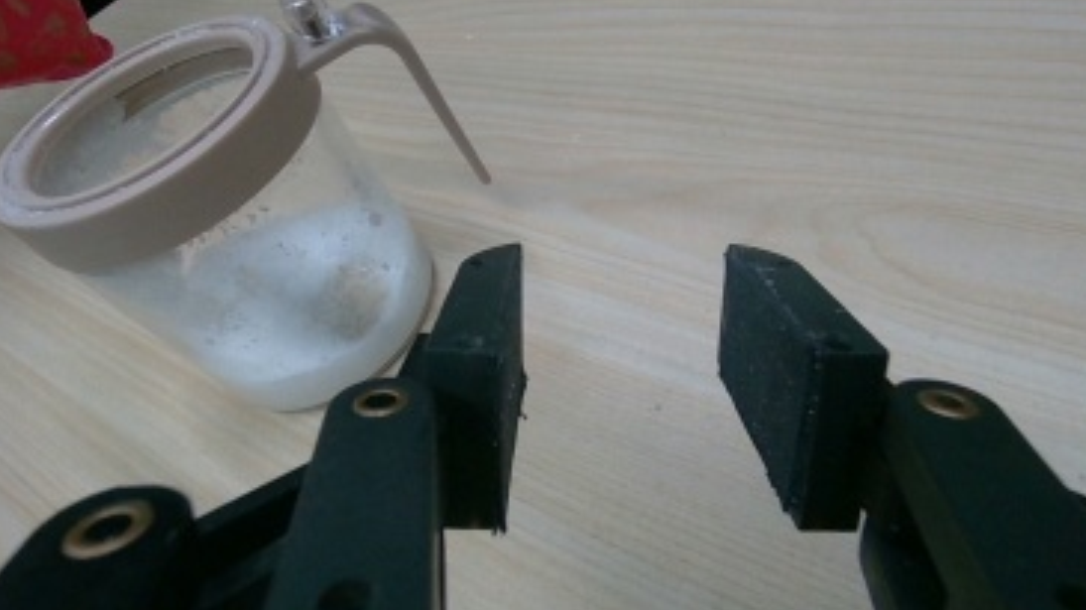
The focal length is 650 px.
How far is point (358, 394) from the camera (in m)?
0.069
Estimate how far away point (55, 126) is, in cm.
16.9
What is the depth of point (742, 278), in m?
0.092
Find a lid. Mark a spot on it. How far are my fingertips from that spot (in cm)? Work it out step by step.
Where the fingertips would meet: at (618, 293), depth ~ 11.2 cm
Lid: at (114, 144), depth ~ 18.2 cm
Forward = object depth - fingertip depth = 18.2 - 11.2 = 7.0 cm
Right of the fingertips ~ -13.7 cm
Down from the fingertips ~ -3.8 cm
Straight-line distance = sqrt(forward**2 + right**2 + down**2) = sqrt(7.0**2 + (-13.7)**2 + (-3.8)**2) = 15.8 cm
